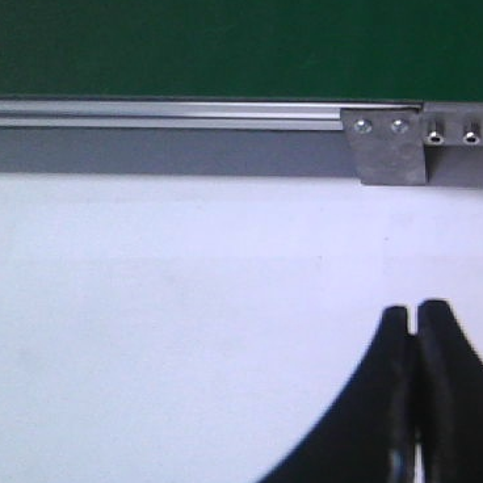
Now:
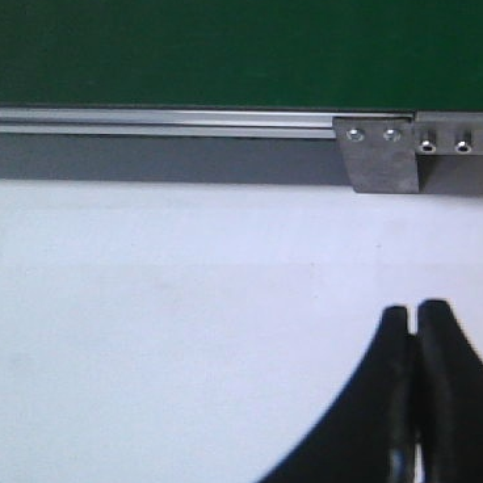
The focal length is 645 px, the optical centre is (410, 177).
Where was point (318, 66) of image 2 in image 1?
[324, 57]
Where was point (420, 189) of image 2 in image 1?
[428, 181]
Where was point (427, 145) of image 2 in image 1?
[434, 135]
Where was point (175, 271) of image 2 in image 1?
[182, 263]
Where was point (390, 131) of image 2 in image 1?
[398, 122]
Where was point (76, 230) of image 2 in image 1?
[84, 222]
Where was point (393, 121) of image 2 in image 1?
[400, 112]
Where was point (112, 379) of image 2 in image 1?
[121, 371]
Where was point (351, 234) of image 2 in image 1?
[358, 225]
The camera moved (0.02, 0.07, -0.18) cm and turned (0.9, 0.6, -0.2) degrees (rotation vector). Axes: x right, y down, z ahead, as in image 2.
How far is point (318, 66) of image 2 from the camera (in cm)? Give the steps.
Same point in image 1: (324, 57)
Lens distortion: small
With the camera's turn undone = (324, 57) rotated by (-0.9, -0.6, 0.2) degrees = (318, 67)
Disparity in y = 67 - 66 = 1 px, too small to triangulate
Depth by eye ~ 27.8 cm
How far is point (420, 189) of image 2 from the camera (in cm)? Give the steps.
Same point in image 1: (428, 181)
Lens distortion: small
With the camera's turn undone = (428, 181) rotated by (-0.9, -0.6, 0.2) degrees = (421, 191)
Disparity in y = 191 - 189 = 2 px, too small to triangulate
Depth by eye ~ 32.7 cm
